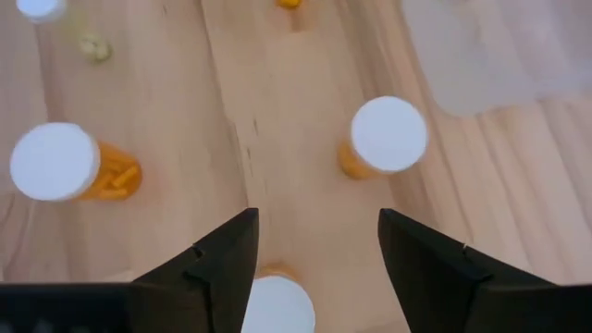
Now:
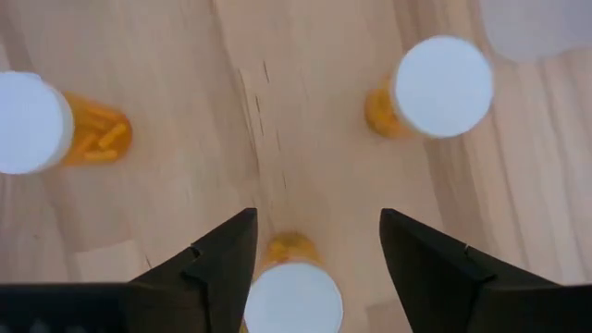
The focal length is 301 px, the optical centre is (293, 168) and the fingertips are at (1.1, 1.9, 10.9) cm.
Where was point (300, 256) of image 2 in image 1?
[286, 274]
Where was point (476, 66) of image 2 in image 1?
[412, 117]
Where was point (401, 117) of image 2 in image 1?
[358, 157]
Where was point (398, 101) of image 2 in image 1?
[354, 144]
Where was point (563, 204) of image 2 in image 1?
[515, 233]
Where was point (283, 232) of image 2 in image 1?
[271, 263]
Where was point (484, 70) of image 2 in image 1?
[418, 120]
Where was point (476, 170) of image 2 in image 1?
[438, 206]
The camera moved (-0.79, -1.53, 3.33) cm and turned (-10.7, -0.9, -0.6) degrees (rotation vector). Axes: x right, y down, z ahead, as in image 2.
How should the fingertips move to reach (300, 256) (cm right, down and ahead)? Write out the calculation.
In image 1: (286, 274)
Lens distortion: small
With the camera's turn undone = (286, 274) rotated by (10.7, 0.9, 0.6) degrees = (290, 214)
Parallax in y = 214 − 256 = -42 px
Pixels from centre = 214 − 168 = 46 px
Depth = (focal length × move down − pixels from centre × move ahead) ÷ parallax = (301 × (-1.53) − 46 × 3.33) ÷ (-42) = (-460.53 − 153.18) ÷ (-42) = -613.71 ÷ (-42) = 14.6 cm
Right of the camera = (x − centre x) × depth ÷ focal length = (300 − 293) × 14.6 ÷ 301 = 0.3 cm
Down from the camera = (y − centre y) × depth ÷ focal length = (256 − 168) × 14.6 ÷ 301 = 4.3 cm
Offset = (right, down, depth) − fingertips = (0.3, 4.3, 14.6) − (1.1, 1.9, 10.9) = (-0.8, 2.4, 3.7) cm
Would closing now pinch that exact spot? no
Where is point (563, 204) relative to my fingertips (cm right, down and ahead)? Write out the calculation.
In image 1: (515, 233)
Lens distortion: small
With the camera's turn undone = (515, 233) rotated by (10.7, 0.9, 0.6) degrees = (517, 179)
Parallax in x = 517 − 563 = -46 px
Pixels from centre = 517 − 293 = 224 px
Depth = (focal length × move right − pixels from centre × move ahead) ÷ parallax = (301 × (-0.79) − 224 × 3.33) ÷ (-46) = (-237.79 − 745.92) ÷ (-46) = -983.71 ÷ (-46) = 21.4 cm
Right of the camera ≈ 19.5 cm
Down from the camera ≈ 2.6 cm
Offset = (right, down, depth) − fingertips = (19.5, 2.6, 21.4) − (1.1, 1.9, 10.9) = (18.4, 0.7, 10.5) cm
Would closing now pinch that exact spot? no
